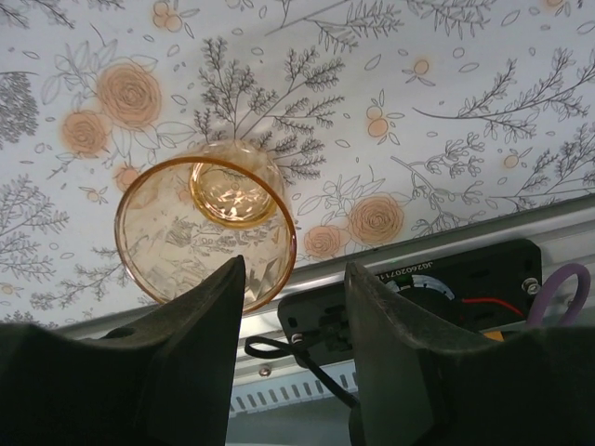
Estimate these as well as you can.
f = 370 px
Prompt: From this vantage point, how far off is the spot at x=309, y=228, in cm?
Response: 26.4 centimeters

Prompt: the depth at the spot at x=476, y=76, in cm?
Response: 22.1 centimeters

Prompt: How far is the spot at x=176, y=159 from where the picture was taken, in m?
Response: 0.154 meters

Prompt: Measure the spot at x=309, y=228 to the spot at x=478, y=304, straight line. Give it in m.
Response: 0.146 meters

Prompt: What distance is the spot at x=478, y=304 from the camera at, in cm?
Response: 28.2 centimeters

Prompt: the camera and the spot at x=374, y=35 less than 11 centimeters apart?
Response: no

